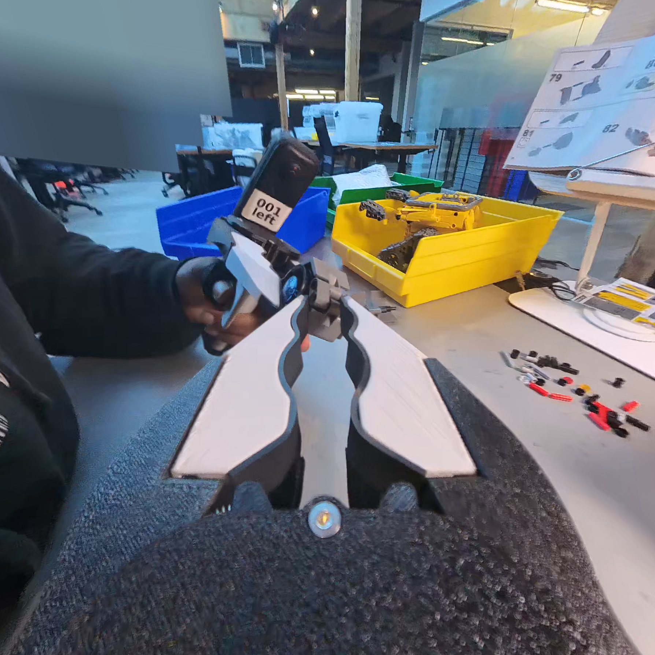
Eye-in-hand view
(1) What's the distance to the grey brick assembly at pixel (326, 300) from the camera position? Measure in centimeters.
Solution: 14.7 cm
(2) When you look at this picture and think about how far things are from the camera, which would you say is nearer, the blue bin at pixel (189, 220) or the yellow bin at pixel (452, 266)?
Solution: the yellow bin
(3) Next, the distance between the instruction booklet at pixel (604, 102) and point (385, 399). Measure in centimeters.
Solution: 45.4 cm
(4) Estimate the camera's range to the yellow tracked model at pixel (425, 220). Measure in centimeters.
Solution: 43.4 cm
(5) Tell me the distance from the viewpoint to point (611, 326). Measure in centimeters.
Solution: 35.8 cm
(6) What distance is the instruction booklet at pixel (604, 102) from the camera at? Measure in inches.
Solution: 12.5 in
